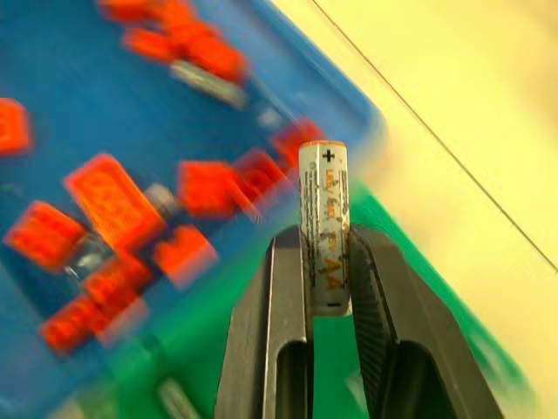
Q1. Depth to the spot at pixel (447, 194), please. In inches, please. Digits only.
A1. 9

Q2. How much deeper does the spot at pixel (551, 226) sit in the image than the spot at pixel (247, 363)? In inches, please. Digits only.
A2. 7

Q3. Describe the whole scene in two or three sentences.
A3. A dark gripper holds a white battery with orange lettering between its jaws. Behind it, out of focus, a blue container holds red bricks and some silvery objects, and there is a green area next to it. A pale yellowish surface fills the right side of the view.

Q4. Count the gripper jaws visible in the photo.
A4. Two jaws.

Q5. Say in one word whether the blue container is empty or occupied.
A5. Occupied

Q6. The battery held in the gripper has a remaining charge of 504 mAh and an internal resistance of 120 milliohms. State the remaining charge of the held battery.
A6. The held battery has a remaining charge of 504 mAh.

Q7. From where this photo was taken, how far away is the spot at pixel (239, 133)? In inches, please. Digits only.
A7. 9

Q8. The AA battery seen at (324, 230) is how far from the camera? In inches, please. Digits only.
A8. 4

